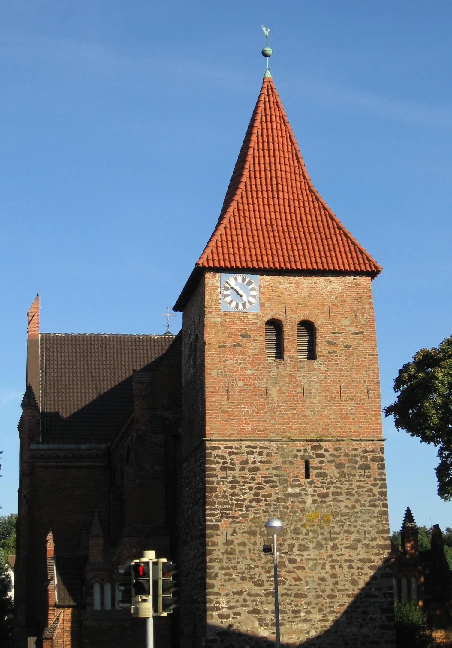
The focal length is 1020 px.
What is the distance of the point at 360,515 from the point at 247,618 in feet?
13.3

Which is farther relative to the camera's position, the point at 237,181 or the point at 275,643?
the point at 237,181

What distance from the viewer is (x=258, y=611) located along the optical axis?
85.1 feet

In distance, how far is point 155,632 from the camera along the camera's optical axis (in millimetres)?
30922

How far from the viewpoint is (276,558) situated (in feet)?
73.8

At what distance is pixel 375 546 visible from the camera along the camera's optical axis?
26.8 metres

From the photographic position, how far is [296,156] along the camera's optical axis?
31.2 m

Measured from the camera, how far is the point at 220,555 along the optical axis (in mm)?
26250

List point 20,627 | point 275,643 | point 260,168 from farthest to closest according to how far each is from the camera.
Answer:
point 20,627 → point 260,168 → point 275,643

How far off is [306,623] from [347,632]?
1.10 meters

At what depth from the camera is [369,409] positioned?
27.9 metres

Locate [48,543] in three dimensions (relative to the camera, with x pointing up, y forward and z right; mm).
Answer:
(-7240, 33531, -5850)

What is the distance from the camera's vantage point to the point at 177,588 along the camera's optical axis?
15.1 meters

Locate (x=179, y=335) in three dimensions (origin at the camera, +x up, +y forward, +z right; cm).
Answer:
(-38, 3319, -152)

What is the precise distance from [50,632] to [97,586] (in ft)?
6.42

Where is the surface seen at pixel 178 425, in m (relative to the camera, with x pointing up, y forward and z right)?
(-3.24, 32.38, -1.51)

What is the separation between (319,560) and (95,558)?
8.52 meters

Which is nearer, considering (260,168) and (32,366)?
(260,168)

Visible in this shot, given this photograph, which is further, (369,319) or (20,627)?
(20,627)

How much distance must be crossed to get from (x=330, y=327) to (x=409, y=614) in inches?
361

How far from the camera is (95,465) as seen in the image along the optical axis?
3959 centimetres

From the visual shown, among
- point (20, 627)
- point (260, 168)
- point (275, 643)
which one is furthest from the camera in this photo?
point (20, 627)

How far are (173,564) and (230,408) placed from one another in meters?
12.1
